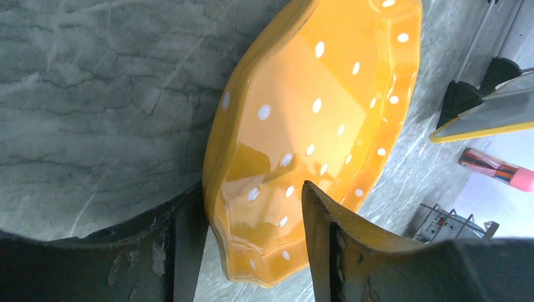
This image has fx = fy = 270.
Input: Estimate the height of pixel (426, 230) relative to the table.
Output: 3.3 cm
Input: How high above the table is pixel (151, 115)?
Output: 0.0 cm
